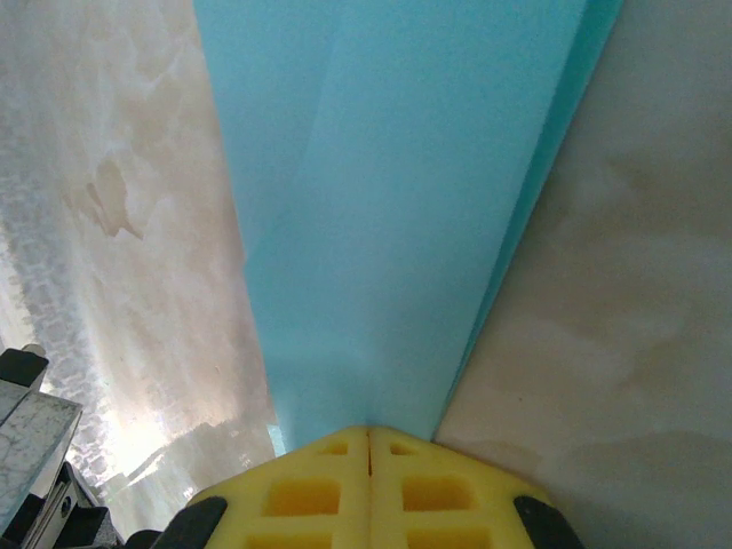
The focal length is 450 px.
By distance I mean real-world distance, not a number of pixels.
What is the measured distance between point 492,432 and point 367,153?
0.048 meters

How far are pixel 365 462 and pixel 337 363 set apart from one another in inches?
0.89

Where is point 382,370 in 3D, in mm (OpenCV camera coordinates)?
(3, 17, 83)

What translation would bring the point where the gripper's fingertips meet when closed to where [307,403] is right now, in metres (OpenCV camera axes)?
(-0.014, -0.007, 0.011)

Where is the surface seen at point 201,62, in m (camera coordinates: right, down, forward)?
(-0.035, -0.047, 0.096)

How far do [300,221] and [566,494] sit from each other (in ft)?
0.208

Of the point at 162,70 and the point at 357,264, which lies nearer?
the point at 357,264

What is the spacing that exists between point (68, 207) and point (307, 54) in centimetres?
17.4

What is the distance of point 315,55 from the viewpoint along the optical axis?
0.072 meters

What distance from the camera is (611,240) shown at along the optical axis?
0.169 ft

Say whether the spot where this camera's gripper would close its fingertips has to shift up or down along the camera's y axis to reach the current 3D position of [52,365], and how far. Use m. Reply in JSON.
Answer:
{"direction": "down", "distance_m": 0.034}

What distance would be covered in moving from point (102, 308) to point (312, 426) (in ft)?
0.491

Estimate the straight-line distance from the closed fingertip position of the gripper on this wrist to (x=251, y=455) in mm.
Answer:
61

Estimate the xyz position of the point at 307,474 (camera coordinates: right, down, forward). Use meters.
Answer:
(-0.009, 0.031, 0.071)

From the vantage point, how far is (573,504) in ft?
0.214

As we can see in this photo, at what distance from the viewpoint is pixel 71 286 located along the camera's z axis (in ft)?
0.769

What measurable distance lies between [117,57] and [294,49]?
77 mm

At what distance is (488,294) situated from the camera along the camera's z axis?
0.210 ft

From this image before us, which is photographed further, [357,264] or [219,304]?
[219,304]

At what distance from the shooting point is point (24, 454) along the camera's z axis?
0.073 m

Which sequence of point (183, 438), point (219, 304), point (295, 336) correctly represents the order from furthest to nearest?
point (183, 438), point (219, 304), point (295, 336)

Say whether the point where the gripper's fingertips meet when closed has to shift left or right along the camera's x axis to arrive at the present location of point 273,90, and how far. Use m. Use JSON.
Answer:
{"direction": "left", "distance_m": 0.018}

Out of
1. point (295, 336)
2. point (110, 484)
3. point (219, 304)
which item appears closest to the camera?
point (295, 336)

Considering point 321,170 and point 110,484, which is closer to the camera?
point 321,170

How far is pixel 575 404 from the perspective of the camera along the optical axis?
2.38 inches

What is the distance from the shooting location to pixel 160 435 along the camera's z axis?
20.0 cm

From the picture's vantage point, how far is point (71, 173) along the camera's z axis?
0.179m
